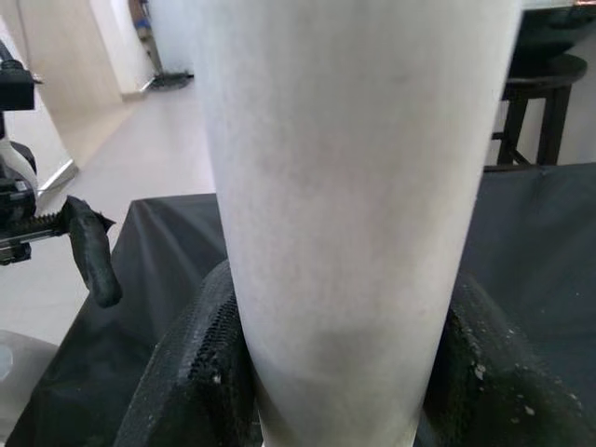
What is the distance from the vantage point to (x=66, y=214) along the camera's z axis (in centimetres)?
22.4

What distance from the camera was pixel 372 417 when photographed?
0.06m

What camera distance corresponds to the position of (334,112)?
0.148 ft

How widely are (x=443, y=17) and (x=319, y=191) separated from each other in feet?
0.08

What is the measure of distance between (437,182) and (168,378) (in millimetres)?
48

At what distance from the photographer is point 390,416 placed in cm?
6.3

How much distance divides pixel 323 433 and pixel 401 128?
0.05 metres

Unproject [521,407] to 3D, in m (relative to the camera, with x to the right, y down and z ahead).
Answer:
(0.032, 0.027, 0.053)

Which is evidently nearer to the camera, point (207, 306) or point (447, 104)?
point (447, 104)

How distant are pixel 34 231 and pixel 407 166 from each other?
0.775 ft

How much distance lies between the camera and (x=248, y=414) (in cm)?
6.6

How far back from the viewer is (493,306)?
0.216 feet

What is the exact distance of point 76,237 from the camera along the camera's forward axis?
213 mm

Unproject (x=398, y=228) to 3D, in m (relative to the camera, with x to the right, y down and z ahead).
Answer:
(0.013, 0.001, 0.049)

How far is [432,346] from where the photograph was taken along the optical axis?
6.1 centimetres

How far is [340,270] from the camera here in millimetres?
50

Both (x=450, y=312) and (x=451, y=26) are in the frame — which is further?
(x=450, y=312)

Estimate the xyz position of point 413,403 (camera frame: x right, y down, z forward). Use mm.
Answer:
(20, 32, 65)
